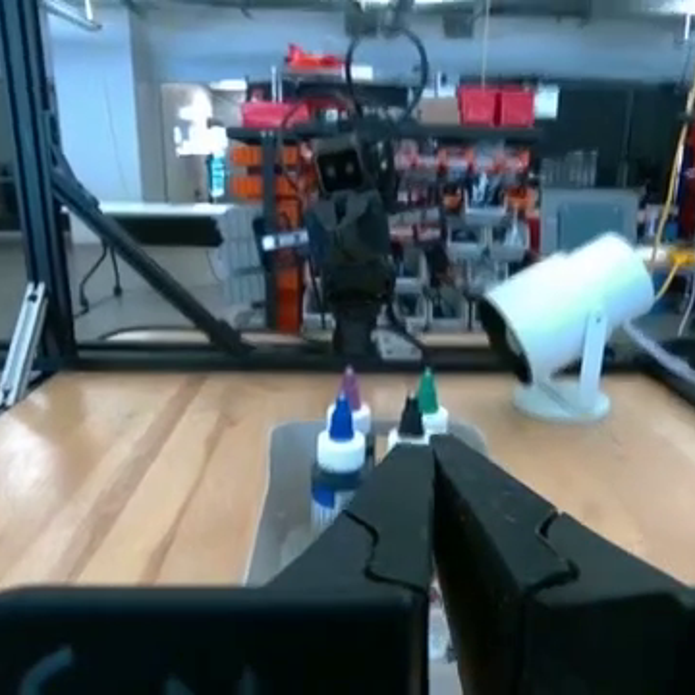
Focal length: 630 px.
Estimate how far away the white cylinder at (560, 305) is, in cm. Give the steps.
Real size: about 15.6 cm
Edge pixels: (509, 340), (639, 253)
Apparent size = sqrt((639 - 509)^2 + (340 - 253)^2) = 156 px
Distance = focal length * real size / apparent size = 630 * 15.6 / 156 = 63.0 cm
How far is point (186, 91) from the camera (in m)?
4.488
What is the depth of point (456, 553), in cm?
8.4
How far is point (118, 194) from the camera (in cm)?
460.7
